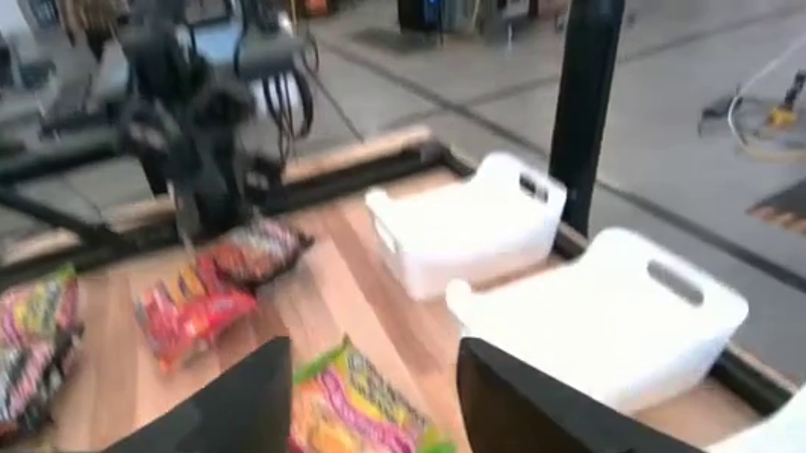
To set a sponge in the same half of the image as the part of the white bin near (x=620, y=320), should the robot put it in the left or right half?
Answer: Right.
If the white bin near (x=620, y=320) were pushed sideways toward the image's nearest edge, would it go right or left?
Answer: Right.
